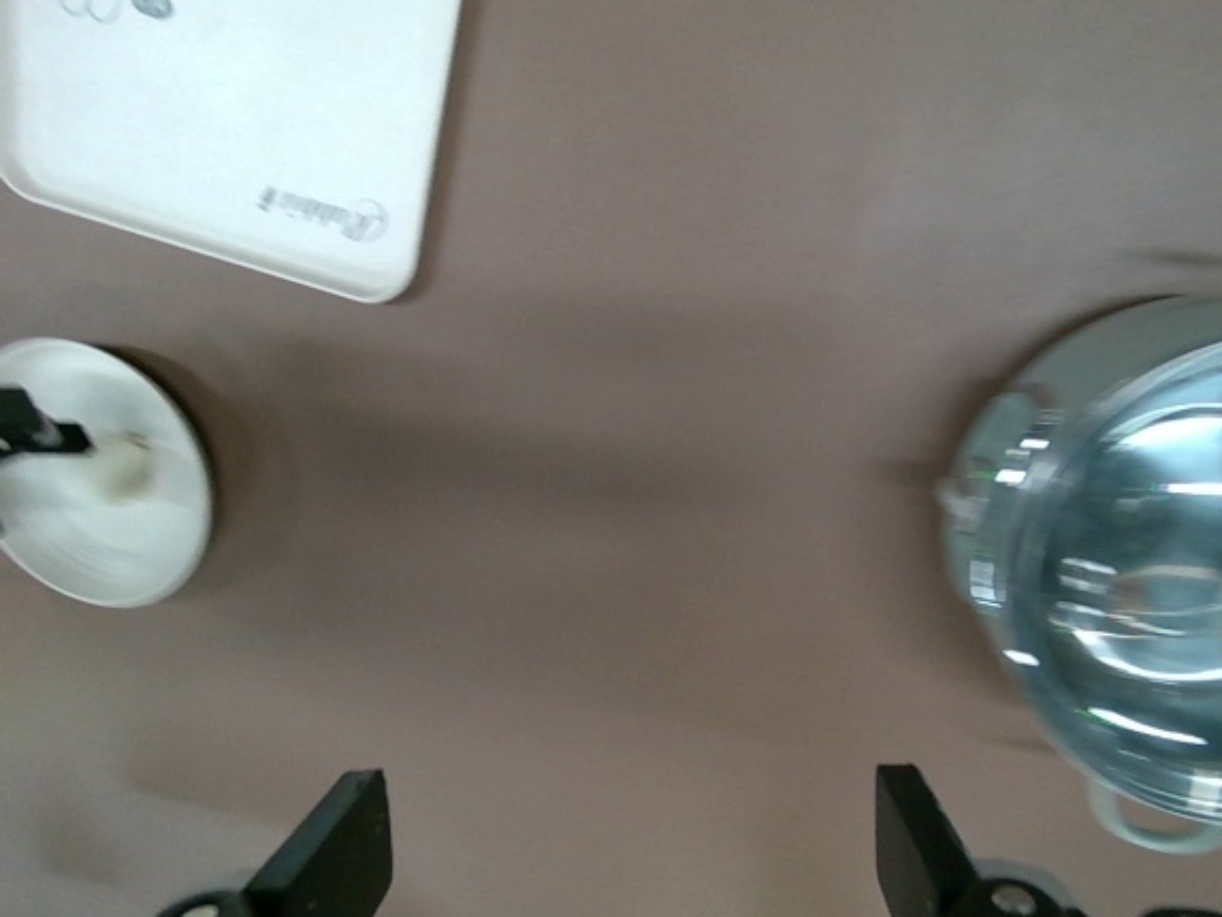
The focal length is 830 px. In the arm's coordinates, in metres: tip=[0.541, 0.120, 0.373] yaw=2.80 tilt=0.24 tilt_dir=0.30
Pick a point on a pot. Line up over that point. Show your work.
Pot: pixel (1195, 585)
Going straight down, the gripper lands at: (775, 428)
Error right in the picture ≈ 0.229 m
Error up in the picture ≈ -0.069 m
Picture right, in the arm's axes = (cos(yaw), sin(yaw)) = (cos(2.80), sin(2.80)) = (-0.942, 0.335)
Picture up, in the arm's axes = (-sin(yaw), cos(yaw)) = (-0.335, -0.942)
Move = error right · picture right + error up · picture up = 0.229 · (-0.942, 0.335) + (-0.069) · (-0.335, -0.942) = (-0.193, 0.142) m
Goal = tip + move = (0.541, 0.120) + (-0.193, 0.142) = (0.348, 0.262) m
Length of the move = √((-0.193)² + 0.142²) = 0.240 m
Lined up before the move (within 0.02 m)? 0.240 ≥ 0.02, so no
